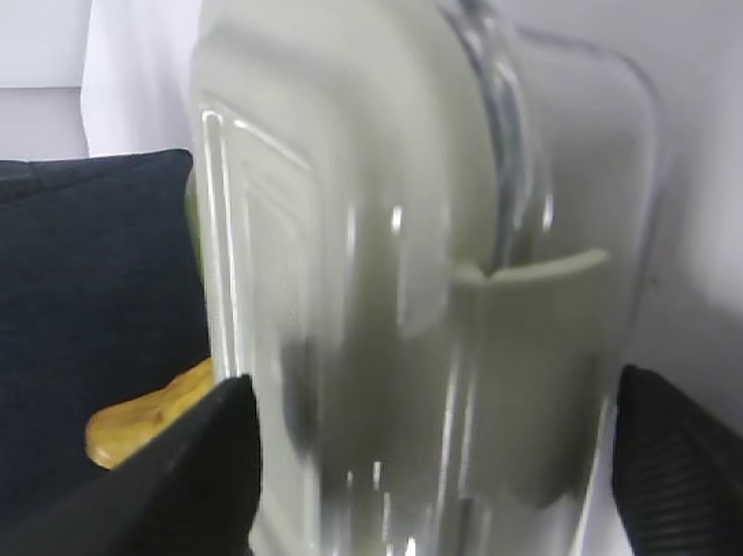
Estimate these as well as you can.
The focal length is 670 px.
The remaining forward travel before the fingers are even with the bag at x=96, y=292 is 0.197 metres.
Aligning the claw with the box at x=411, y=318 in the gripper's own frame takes 0.003 metres left and 0.032 metres up.
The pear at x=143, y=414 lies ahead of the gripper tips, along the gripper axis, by 0.143 metres.
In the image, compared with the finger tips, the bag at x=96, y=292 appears higher.
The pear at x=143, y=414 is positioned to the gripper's left.
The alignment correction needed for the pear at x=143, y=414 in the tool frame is 0.122 metres left and 0.099 metres down.
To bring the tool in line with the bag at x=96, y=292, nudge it left.
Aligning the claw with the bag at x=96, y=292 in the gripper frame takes 0.158 metres left and 0.067 metres down.
